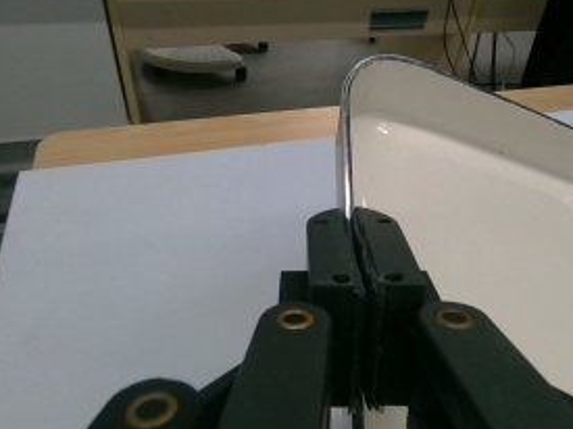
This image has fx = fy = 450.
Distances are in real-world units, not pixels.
pixel (76, 51) ↔ pixel (236, 296) distance: 1.201 m
viewer distance to pixel (80, 51): 1.241 m
more distant: pixel (76, 51) or pixel (324, 113): Pixel (76, 51)
camera-to-pixel (186, 211) distance: 0.341 m
